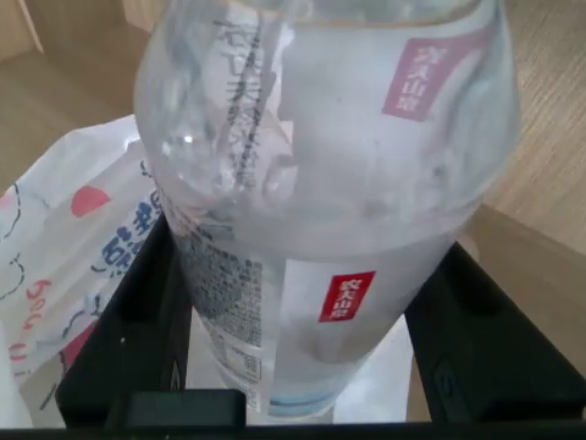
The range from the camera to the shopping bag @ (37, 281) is 25.3 centimetres.
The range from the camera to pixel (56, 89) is 44.6 centimetres.
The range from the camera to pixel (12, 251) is 23.3 centimetres.
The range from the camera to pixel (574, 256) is 38.6 centimetres.
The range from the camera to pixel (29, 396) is 25.2 centimetres.
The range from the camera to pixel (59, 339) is 25.7 centimetres.
